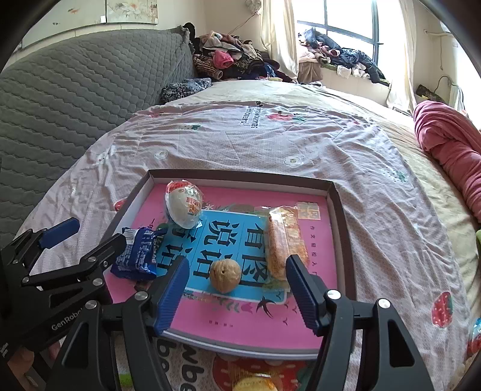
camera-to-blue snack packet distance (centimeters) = 19.0
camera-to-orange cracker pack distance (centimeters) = 18.9
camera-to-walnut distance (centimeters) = 16.9
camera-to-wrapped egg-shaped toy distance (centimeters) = 21.4
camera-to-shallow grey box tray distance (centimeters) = 21.6
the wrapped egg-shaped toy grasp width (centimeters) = 4.7
